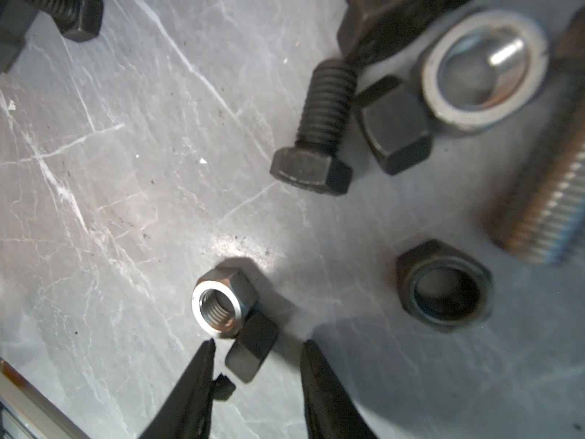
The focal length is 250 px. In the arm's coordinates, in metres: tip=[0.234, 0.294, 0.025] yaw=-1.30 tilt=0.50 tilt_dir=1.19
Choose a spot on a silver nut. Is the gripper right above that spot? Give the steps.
Silver nut: pixel (219, 307)
Where the gripper would land: (255, 353)
Error right in the picture ≈ -0.019 m
Error up in the picture ≈ 0.011 m
Picture right, in the arm's axes = (cos(yaw), sin(yaw)) = (cos(-1.30), sin(-1.30)) = (0.267, -0.964)
Picture up, in the arm's axes = (-sin(yaw), cos(yaw)) = (0.964, 0.267)
Move = error right * picture right + error up * picture up = -0.019 * (0.267, -0.964) + 0.011 * (0.964, 0.267) = (0.006, 0.021) m
Target = tip + move = (0.234, 0.294) + (0.006, 0.021) = (0.240, 0.315) m
Length of the move = sqrt(0.006^2 + 0.021^2) = 0.022 m
Lined up (within 0.02 m)? 0.022 >= 0.02, so no
